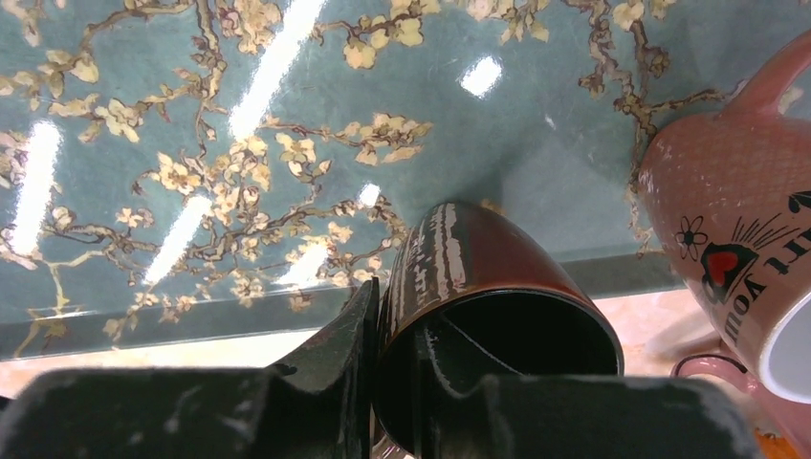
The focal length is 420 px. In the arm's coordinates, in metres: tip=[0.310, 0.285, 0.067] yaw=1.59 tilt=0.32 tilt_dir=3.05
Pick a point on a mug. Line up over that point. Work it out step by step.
Mug: at (725, 172)
Spot straight below the gripper: (394, 289)
Error right in the picture ≈ 0.100 m
Error up in the picture ≈ 0.048 m
Picture right, in the arm's axes = (cos(yaw), sin(yaw)) = (cos(1.59), sin(1.59)) = (-0.019, 1.000)
Picture up, in the arm's axes = (-sin(yaw), cos(yaw)) = (-1.000, -0.019)
Move = error right × picture right + error up × picture up = 0.100 × (-0.019, 1.000) + 0.048 × (-1.000, -0.019) = (-0.050, 0.099) m
New position = tip + move = (0.310, 0.285) + (-0.050, 0.099) = (0.260, 0.384) m
Length of the move = √((-0.050)² + 0.099²) = 0.111 m
Lined up to begin with (within 0.02 m)? 0.111 ≥ 0.02, so no
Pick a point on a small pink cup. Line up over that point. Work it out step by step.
Small pink cup: at (789, 413)
Spot straight below the gripper: (394, 289)
Error right in the picture ≈ 0.195 m
Error up in the picture ≈ -0.085 m
Picture right, in the arm's axes = (cos(yaw), sin(yaw)) = (cos(1.59), sin(1.59)) = (-0.019, 1.000)
Picture up, in the arm's axes = (-sin(yaw), cos(yaw)) = (-1.000, -0.019)
Move = error right × picture right + error up × picture up = 0.195 × (-0.019, 1.000) + (-0.085) × (-1.000, -0.019) = (0.081, 0.197) m
New position = tip + move = (0.310, 0.285) + (0.081, 0.197) = (0.391, 0.482) m
Length of the move = √(0.081² + 0.197²) = 0.213 m
Lined up to begin with (within 0.02 m)? 0.213 ≥ 0.02, so no
